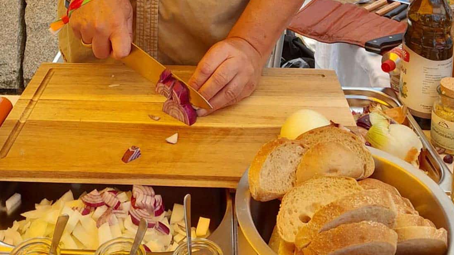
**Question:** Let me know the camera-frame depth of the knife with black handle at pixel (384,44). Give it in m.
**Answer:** about 1.84 m

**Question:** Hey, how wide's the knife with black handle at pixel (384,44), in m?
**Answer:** about 0.03 m

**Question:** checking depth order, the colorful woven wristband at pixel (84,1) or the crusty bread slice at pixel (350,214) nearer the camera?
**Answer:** the crusty bread slice

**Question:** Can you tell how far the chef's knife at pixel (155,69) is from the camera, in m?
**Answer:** about 1.49 m

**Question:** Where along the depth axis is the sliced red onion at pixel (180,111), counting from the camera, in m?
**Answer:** about 1.43 m

